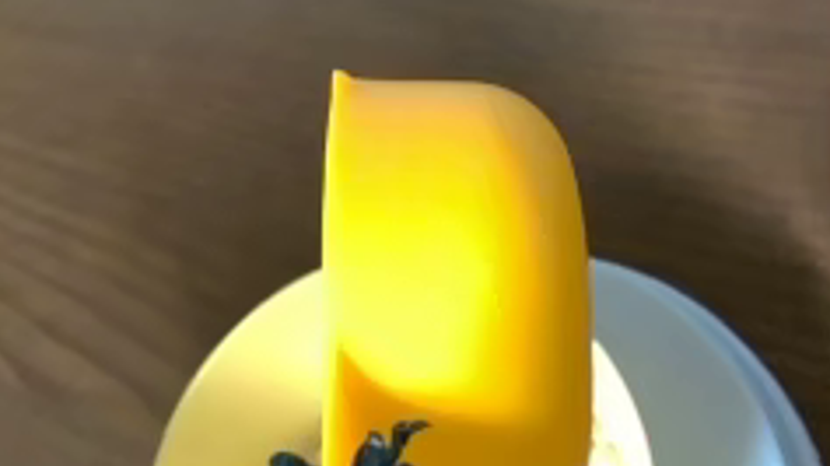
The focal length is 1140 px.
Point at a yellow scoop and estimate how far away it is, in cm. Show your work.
Pixel: (450, 190)
Edge pixels: (330, 318), (586, 318)
Span in the image = 586 - 330 = 256 px
True span ~ 2.8 cm
Distance = focal length * true span / span in the image = 1140 * 2.8 / 256 = 12.5 cm
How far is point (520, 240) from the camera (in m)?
0.121
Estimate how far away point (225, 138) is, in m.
0.426
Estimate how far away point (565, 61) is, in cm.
36.4
